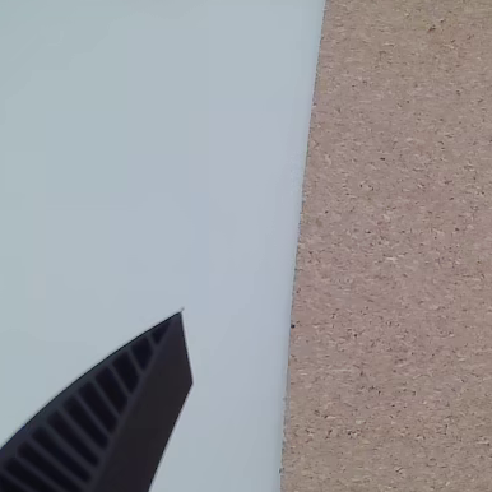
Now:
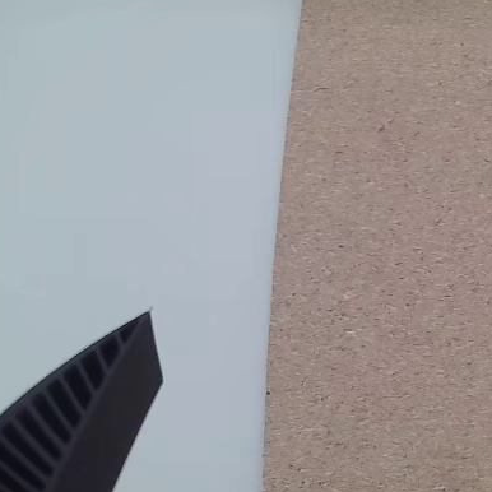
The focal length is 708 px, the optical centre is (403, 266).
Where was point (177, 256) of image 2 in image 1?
[190, 166]
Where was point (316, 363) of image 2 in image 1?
[349, 294]
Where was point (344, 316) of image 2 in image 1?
[384, 240]
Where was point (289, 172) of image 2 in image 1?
[325, 73]
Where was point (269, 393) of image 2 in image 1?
[294, 326]
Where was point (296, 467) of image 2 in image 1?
[323, 413]
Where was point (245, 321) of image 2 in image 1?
[267, 243]
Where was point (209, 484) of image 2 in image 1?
[219, 433]
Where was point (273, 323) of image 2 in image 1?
[300, 245]
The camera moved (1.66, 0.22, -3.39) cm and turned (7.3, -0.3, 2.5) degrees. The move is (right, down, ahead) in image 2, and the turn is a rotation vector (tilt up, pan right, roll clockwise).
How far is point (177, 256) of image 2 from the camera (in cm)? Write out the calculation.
Same point in image 1: (190, 166)
Lens distortion: too large to triangulate
Depth by eye ≈ 25.3 cm
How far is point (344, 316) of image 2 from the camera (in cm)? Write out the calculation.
Same point in image 1: (384, 240)
Lens distortion: small
Corrected for the turn = (384, 240) rotated by (-7.3, 0.3, -2.5) degrees = (389, 331)
Parallax in x = 389 - 344 = 45 px
Pixels from centre = 389 - 403 = -14 px
Depth = (focal length · move right - pixels from centre · move ahead) / parallax = (708 · 1.66 - (-14) · (-3.39)) / 45 = (1175.28 - 47.46) / 45 = 1127.82 / 45 = 25.1 cm
